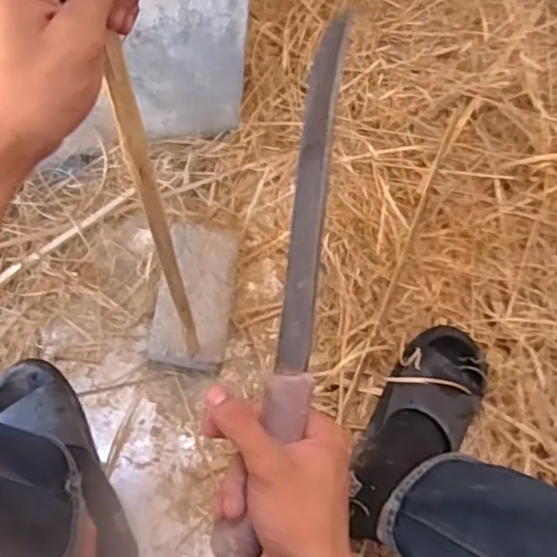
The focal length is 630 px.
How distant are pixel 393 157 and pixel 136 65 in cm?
44.6

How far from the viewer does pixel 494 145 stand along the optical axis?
104.8 centimetres

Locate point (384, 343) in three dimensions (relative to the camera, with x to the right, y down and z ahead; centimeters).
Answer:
(14.9, 9.0, 92.7)

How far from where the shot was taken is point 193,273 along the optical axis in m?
0.91

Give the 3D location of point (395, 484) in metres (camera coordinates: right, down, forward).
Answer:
(0.131, 0.233, 0.758)

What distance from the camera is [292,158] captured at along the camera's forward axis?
1.01 m

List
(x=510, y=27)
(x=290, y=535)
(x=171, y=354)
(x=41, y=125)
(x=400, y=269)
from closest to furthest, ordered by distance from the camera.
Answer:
(x=41, y=125), (x=290, y=535), (x=171, y=354), (x=400, y=269), (x=510, y=27)

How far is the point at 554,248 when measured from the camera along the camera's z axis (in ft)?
3.19

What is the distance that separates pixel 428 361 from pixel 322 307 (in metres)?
0.17

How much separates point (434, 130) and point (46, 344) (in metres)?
0.71

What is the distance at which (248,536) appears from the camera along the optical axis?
1.362 feet

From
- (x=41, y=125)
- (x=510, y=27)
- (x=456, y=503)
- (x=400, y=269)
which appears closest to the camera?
(x=41, y=125)

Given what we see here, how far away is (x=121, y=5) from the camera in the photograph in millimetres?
319

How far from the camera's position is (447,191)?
102.8 centimetres

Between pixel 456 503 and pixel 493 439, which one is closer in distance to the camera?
pixel 456 503

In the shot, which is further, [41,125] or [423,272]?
[423,272]

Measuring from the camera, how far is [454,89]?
3.495 ft

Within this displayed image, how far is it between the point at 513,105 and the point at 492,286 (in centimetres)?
30.7

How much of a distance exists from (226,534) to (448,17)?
3.380 ft

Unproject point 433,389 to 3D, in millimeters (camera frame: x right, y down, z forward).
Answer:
(201, 143, 864)

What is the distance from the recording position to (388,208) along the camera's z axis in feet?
3.29

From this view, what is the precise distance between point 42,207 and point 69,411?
0.35 metres
